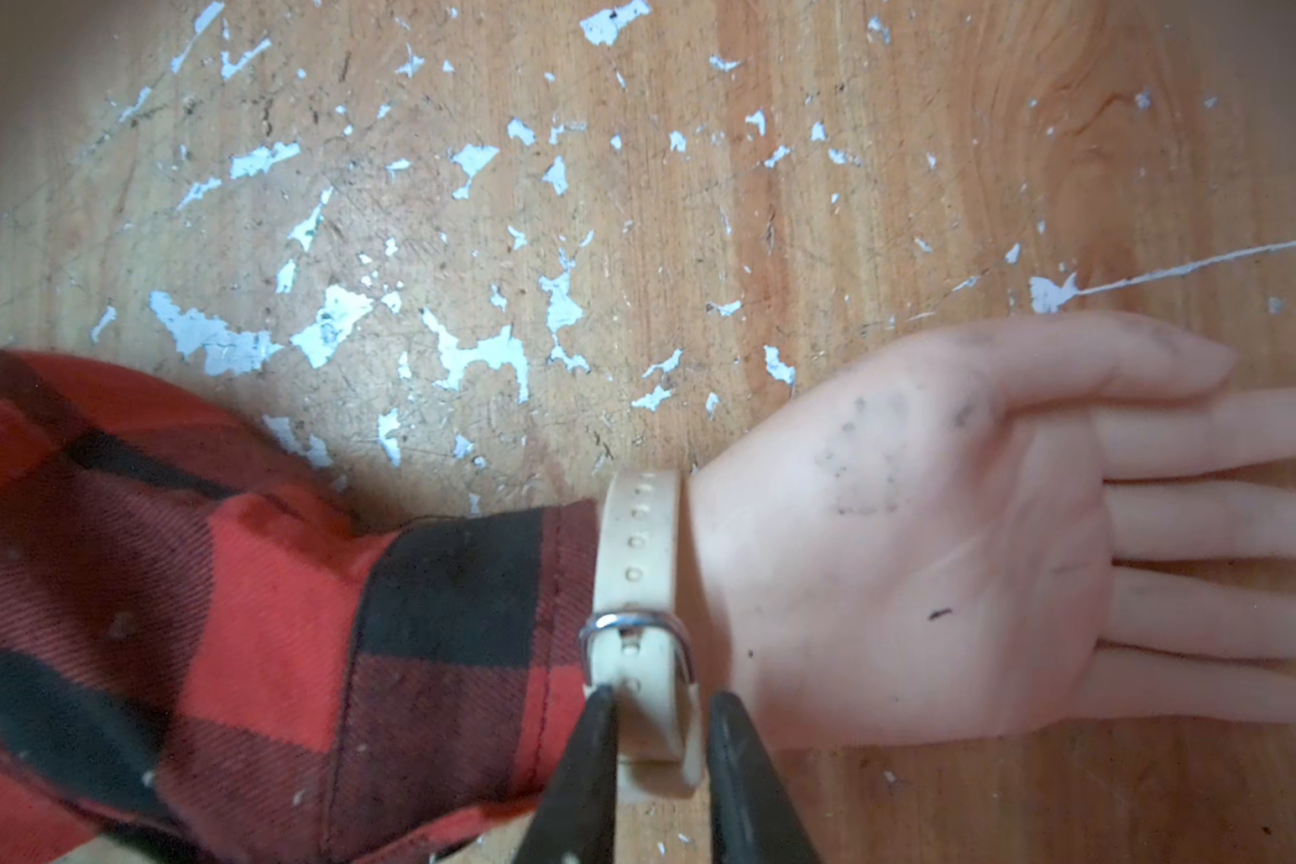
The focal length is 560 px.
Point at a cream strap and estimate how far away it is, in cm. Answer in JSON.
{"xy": [637, 643], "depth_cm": 9.5}
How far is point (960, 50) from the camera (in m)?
0.16
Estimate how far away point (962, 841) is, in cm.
14.8
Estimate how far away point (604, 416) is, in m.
0.15
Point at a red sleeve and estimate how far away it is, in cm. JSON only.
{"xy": [206, 678], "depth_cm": 9.4}
